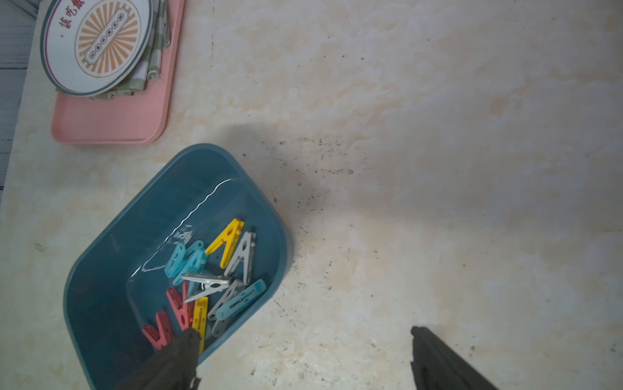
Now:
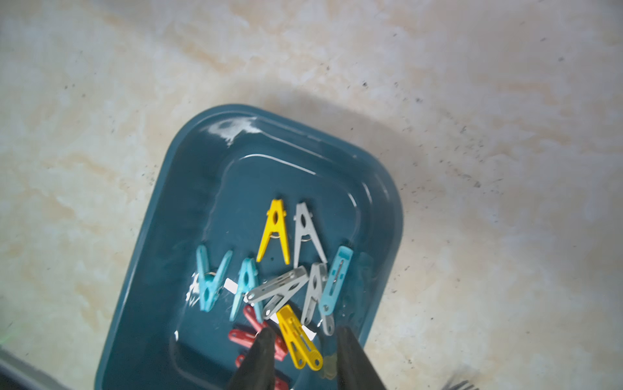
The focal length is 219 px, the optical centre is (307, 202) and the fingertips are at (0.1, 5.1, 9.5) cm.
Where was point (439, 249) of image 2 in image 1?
[347, 235]
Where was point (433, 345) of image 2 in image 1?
[385, 320]
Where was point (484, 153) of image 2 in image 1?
[343, 148]
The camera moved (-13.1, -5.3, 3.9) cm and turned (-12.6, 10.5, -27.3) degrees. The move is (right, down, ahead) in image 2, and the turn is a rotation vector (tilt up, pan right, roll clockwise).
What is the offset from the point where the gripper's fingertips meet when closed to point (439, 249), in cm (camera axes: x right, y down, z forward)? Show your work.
Same point in image 1: (347, 235)
Lens distortion: small
With the camera's turn undone = (347, 235) rotated by (12.6, -10.5, 27.3) degrees = (300, 193)
Parallax in x = 300 - 439 = -139 px
Pixels from centre = 300 - 307 = -7 px
Depth = (focal length * move right - pixels from centre * move ahead) / parallax = (219 * (-13.1) - (-7) * 3.9) / (-139) = (-2868.9 - (-27.3)) / (-139) = -2841.6 / (-139) = 20.4 cm
Right of the camera ~ 12.3 cm
Down from the camera ~ 4.1 cm
From the fingertips = (right, down, depth) - fingertips = (12.3, 4.1, 20.4) - (0.1, 5.1, 9.5) = (12.2, -1.0, 10.9) cm
If I closed now, would that point be between the fingertips? no
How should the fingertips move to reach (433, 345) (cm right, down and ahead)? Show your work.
Same point in image 1: (385, 320)
Lens distortion: small
With the camera's turn undone = (385, 320) rotated by (12.6, -10.5, 27.3) degrees = (294, 274)
Parallax in x = 294 - 433 = -139 px
Pixels from centre = 294 - 307 = -13 px
Depth = (focal length * move right - pixels from centre * move ahead) / parallax = (219 * (-13.1) - (-13) * 3.9) / (-139) = (-2868.9 - (-50.7)) / (-139) = -2818.2 / (-139) = 20.3 cm
Right of the camera ~ 11.7 cm
Down from the camera ~ 12.4 cm
From the fingertips = (right, down, depth) - fingertips = (11.7, 12.4, 20.3) - (0.1, 5.1, 9.5) = (11.6, 7.3, 10.8) cm
If I closed now, would that point be between the fingertips? no
